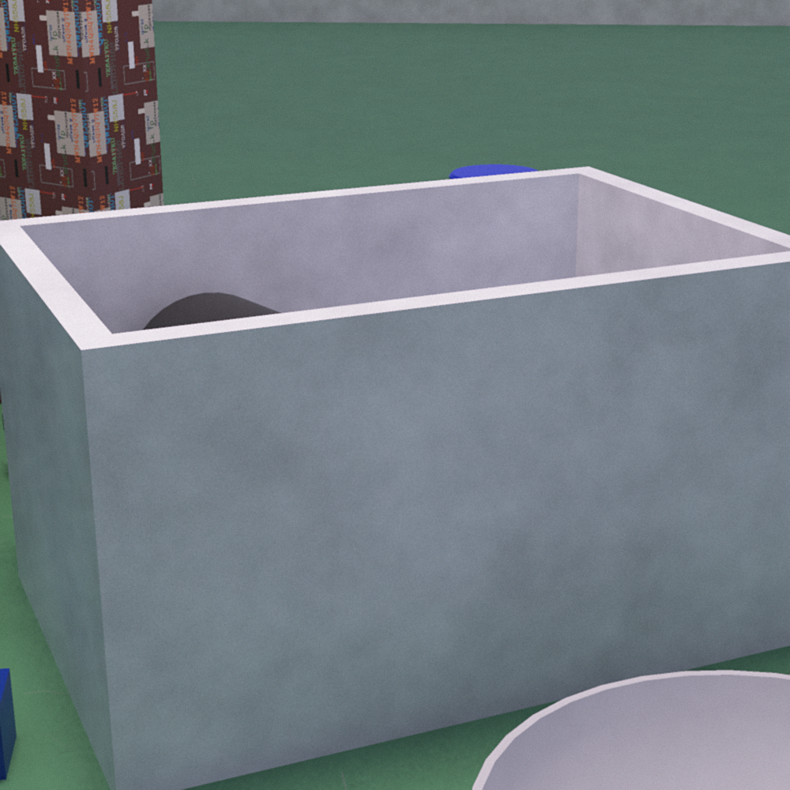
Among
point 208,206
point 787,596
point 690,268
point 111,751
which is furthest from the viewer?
point 208,206

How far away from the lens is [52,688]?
0.62 metres

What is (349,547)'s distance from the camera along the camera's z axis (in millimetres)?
548

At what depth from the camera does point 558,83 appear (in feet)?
7.49

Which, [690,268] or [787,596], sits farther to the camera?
[787,596]

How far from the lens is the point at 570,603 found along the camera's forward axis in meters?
0.59

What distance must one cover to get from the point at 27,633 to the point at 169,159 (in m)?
1.12

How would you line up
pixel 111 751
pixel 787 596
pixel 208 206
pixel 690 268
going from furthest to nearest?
pixel 208 206
pixel 787 596
pixel 690 268
pixel 111 751

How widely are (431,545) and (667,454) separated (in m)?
0.10

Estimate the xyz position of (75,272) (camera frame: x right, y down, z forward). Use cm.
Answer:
(-14.0, -5.4, 67.0)

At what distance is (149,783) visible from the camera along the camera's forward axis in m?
0.55

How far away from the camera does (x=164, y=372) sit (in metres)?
0.50

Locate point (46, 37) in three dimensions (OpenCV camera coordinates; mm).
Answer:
(-192, -196, 837)

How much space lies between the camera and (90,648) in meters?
0.55

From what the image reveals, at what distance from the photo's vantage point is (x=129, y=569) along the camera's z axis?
517 millimetres

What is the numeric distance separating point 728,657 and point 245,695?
212 millimetres

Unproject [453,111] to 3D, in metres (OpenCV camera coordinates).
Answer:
(0.077, -0.378, 2.033)

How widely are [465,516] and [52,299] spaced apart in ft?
0.56

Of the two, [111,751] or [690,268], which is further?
[690,268]

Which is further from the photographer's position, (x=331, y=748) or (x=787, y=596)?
(x=787, y=596)

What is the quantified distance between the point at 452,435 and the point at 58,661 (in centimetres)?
20.4

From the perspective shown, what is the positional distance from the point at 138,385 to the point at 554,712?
173 millimetres

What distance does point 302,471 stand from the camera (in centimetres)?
53.1
